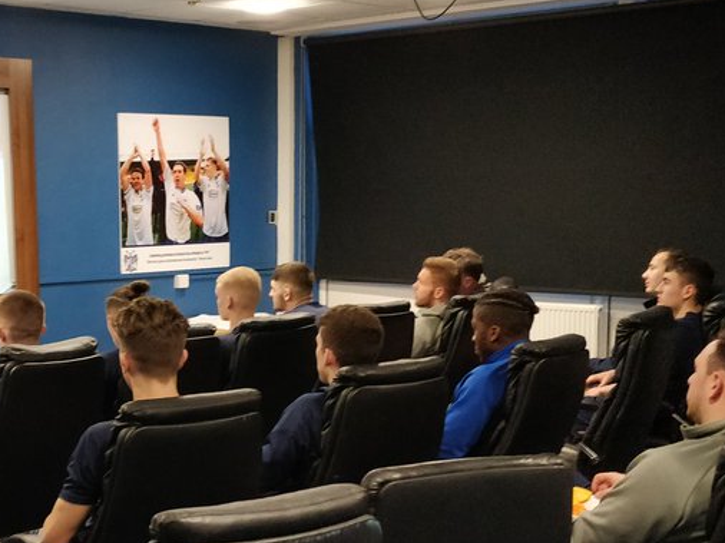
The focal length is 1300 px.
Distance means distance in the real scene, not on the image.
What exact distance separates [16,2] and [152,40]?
4.10ft

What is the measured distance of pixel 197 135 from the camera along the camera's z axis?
9.18 meters

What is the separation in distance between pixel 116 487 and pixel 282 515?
3.49 feet

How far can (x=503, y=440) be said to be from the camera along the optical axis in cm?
421

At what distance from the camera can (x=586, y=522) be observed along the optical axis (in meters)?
3.07

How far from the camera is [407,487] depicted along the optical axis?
7.63 ft

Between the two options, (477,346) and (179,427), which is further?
(477,346)

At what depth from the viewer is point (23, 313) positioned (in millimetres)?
4673

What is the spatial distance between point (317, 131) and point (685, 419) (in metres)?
4.68

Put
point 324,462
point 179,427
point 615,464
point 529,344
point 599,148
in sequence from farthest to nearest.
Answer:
point 599,148 → point 615,464 → point 529,344 → point 324,462 → point 179,427

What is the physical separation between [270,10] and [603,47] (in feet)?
6.91

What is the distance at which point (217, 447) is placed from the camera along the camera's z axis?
9.68ft

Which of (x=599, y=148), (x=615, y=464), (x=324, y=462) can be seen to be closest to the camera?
(x=324, y=462)

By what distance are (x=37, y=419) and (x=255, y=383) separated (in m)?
1.16

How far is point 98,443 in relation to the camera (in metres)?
2.85

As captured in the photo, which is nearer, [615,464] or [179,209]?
[615,464]

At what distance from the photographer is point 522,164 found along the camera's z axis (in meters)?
8.85

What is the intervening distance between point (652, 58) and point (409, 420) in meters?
5.16

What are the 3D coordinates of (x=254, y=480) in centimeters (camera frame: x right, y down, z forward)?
(-26, 50, 306)

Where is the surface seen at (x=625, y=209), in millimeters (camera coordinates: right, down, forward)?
(1606, -368, 8460)

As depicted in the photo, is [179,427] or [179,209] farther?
[179,209]

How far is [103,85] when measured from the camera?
849 cm

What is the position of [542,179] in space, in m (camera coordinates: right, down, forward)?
(1.14, -0.58, 8.77)
